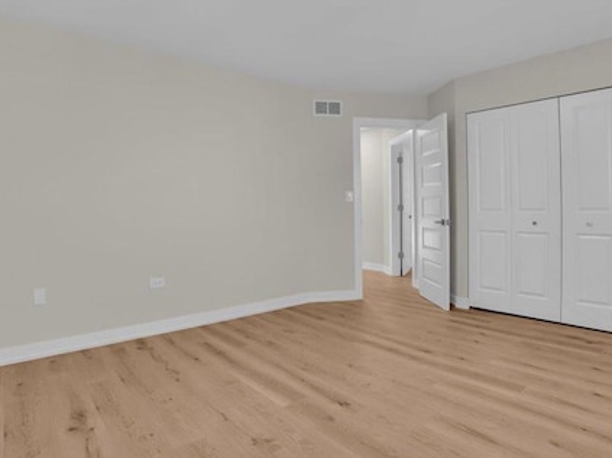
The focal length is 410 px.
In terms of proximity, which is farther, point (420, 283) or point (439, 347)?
point (420, 283)

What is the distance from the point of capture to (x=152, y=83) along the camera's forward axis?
3.72m

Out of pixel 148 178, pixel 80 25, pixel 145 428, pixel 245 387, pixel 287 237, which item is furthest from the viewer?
pixel 287 237

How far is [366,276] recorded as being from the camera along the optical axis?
6.60 meters

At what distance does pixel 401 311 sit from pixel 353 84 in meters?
2.56

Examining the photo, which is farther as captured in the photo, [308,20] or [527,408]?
[308,20]

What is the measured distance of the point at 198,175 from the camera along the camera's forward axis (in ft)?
13.3

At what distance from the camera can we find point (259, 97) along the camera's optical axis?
4406mm

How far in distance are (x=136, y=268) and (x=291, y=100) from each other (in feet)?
7.88

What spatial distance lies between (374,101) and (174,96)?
2323 mm

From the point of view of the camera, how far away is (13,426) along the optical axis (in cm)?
229

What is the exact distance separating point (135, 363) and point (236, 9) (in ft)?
8.51

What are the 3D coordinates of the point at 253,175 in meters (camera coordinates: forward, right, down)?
(4.41, -0.54, -0.58)

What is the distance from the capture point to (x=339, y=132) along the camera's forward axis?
4856 mm

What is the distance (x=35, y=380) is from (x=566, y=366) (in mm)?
3494

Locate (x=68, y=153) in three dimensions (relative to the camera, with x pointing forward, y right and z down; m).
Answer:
(3.34, -1.84, -0.60)

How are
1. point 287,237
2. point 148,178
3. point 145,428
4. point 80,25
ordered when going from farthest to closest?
point 287,237, point 148,178, point 80,25, point 145,428

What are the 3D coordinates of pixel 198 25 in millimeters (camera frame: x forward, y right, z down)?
(3096, -804, -1553)

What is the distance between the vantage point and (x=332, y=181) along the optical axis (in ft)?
16.0

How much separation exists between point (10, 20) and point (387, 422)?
369 cm

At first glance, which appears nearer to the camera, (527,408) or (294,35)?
(527,408)

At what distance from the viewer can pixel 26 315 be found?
3238 millimetres

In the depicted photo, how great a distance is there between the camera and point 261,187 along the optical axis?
447 centimetres
